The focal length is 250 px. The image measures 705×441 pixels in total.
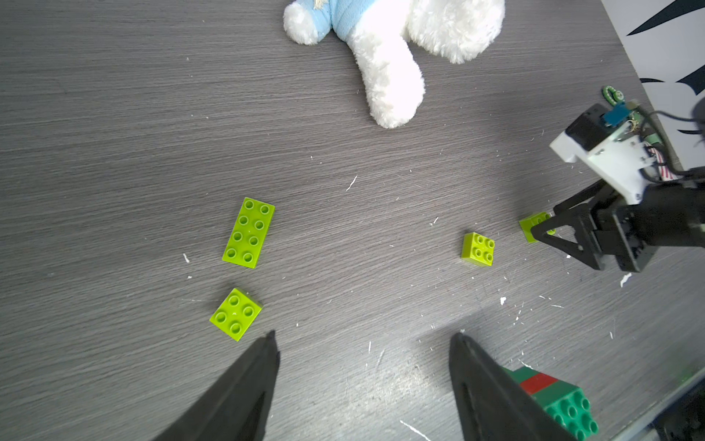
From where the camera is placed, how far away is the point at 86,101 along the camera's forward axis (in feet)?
0.819

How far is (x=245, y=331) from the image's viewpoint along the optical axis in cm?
22.3

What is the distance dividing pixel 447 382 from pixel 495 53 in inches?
18.95

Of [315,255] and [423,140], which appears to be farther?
[423,140]

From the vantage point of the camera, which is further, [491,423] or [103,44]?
[103,44]

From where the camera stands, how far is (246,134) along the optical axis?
0.928 ft

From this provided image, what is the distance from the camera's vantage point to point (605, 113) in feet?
0.803

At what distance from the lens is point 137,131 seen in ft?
0.837

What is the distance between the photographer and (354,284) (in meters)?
0.275

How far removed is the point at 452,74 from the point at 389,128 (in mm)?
152

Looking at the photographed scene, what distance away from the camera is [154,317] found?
224 millimetres

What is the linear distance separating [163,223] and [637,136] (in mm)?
464

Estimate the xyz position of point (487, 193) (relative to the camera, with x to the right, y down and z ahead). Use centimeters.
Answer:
(18.3, -2.4, 35.1)

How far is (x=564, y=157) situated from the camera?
265 mm

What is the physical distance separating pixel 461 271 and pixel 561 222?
12.2 cm

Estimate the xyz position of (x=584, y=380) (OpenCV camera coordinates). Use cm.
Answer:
(29.4, 20.7, 32.2)

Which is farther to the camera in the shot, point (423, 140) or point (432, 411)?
point (423, 140)
